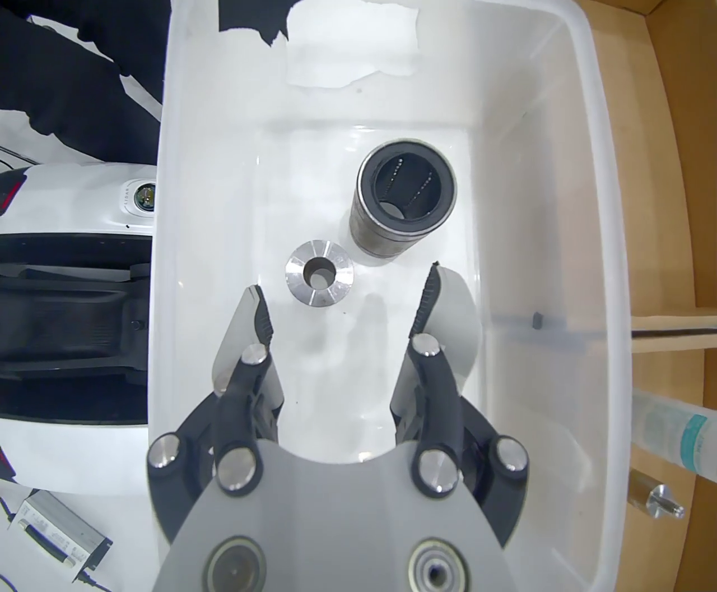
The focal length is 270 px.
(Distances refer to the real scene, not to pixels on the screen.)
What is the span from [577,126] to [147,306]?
637 mm

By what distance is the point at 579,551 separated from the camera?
0.112 m

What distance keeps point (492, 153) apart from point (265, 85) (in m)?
0.161

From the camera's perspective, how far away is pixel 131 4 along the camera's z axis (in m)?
0.346

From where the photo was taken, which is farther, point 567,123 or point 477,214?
point 477,214

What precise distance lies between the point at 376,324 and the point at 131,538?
3.248 ft

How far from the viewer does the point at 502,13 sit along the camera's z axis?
4.71 inches

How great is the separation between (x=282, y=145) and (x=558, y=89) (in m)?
0.177

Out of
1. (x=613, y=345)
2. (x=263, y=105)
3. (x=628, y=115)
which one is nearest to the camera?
(x=613, y=345)

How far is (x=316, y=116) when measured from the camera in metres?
0.197

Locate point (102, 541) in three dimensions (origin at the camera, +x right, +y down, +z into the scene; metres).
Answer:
(-0.668, 0.702, 0.621)

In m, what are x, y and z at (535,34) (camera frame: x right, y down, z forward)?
(0.098, -0.131, 0.128)

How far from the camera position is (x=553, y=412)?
0.446ft

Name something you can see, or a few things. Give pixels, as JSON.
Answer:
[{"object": "clear bin", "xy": [560, 225]}]

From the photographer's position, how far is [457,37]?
0.135 metres

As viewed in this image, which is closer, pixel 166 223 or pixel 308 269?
pixel 166 223

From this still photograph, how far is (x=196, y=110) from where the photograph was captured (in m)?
0.133

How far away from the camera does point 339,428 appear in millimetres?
192
